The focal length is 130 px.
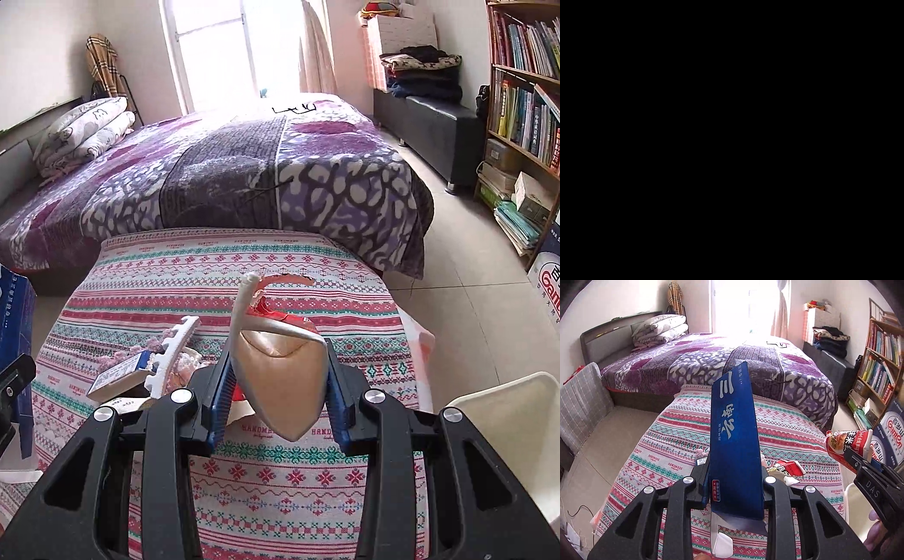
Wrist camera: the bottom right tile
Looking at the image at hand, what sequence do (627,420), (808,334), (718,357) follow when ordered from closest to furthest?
(718,357) < (627,420) < (808,334)

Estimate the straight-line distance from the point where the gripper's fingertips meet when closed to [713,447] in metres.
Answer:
0.040

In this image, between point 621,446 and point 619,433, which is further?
point 619,433

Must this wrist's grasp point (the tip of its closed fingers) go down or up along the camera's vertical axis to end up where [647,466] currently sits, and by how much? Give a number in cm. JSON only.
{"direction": "down", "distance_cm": 7.8}

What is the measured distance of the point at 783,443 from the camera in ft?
1.121

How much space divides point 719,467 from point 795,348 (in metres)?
1.256

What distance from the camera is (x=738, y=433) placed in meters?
0.086

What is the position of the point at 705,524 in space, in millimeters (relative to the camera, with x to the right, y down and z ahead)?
(-47, 198, 200)

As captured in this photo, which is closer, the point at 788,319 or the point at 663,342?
the point at 663,342

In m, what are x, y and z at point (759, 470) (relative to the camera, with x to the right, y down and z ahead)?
(0.017, 0.027, 0.071)

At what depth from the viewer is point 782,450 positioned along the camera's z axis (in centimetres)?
32.7

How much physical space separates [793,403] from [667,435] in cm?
48.8

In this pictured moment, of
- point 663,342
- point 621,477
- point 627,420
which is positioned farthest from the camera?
point 663,342

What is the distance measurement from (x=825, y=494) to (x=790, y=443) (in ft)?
0.583

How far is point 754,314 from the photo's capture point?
1.755m

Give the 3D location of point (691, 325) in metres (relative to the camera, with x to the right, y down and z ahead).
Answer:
(-0.755, -1.927, 2.022)

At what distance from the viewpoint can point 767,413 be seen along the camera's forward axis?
0.425m

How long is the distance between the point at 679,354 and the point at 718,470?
0.792m

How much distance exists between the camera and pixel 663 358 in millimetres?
655

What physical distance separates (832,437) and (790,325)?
244.3 cm

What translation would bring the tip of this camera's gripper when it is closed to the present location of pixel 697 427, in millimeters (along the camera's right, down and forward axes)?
(-92, -21, 249)

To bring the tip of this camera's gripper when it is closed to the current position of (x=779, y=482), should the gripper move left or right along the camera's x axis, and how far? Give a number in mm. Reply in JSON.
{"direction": "right", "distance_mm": 32}

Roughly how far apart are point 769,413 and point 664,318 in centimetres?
171.1

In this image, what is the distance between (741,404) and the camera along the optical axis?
91mm

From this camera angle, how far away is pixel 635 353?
1.046m

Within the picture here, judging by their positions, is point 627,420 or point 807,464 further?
point 627,420

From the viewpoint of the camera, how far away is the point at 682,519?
4.7 cm
